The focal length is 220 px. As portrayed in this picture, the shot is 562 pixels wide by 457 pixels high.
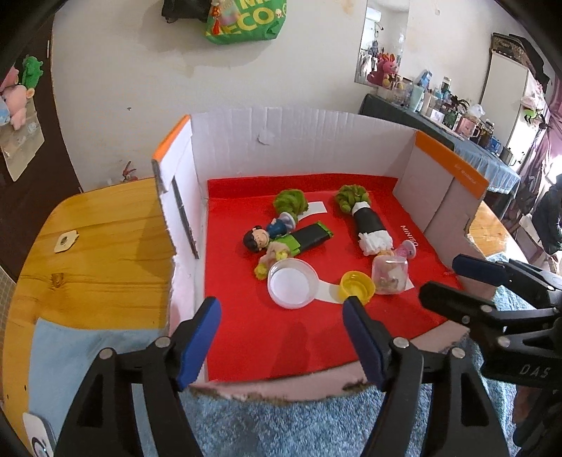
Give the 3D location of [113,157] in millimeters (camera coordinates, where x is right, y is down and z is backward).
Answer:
(-985, -505, -904)

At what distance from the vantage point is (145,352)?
0.203 ft

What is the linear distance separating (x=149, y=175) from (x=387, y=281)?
4.403ft

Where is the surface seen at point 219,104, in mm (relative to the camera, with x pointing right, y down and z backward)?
(-316, -701, -889)

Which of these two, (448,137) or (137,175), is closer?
(448,137)

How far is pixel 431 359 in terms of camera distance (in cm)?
6.2

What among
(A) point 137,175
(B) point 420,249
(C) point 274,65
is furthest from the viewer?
(A) point 137,175

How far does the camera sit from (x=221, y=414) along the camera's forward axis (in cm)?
10.6

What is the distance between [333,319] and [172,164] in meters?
0.16

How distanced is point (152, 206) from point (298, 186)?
19.1 cm

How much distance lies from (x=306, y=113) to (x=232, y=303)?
196mm

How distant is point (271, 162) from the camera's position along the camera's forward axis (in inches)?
8.91

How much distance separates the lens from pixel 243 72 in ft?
2.59

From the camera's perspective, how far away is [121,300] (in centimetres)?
15.6

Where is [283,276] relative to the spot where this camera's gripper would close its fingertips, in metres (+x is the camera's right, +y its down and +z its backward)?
(0.002, -0.008, -0.042)

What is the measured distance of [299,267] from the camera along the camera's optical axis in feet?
0.58

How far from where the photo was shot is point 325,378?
0.364 feet

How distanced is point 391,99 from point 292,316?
1254 mm

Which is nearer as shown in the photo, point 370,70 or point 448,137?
point 448,137

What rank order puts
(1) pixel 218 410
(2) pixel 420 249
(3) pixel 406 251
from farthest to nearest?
(2) pixel 420 249 → (3) pixel 406 251 → (1) pixel 218 410

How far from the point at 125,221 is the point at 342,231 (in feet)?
0.88

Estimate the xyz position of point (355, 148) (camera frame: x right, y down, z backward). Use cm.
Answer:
(8.8, -11.3, -23.0)

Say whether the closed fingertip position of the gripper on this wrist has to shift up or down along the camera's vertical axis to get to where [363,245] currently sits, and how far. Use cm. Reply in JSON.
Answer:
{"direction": "up", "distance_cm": 3.3}

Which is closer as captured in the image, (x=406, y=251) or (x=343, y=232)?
(x=406, y=251)

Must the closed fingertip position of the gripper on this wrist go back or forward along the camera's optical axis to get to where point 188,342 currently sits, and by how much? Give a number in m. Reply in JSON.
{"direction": "back", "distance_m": 0.059}

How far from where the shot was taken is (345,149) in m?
0.23

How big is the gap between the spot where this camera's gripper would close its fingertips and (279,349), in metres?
0.04
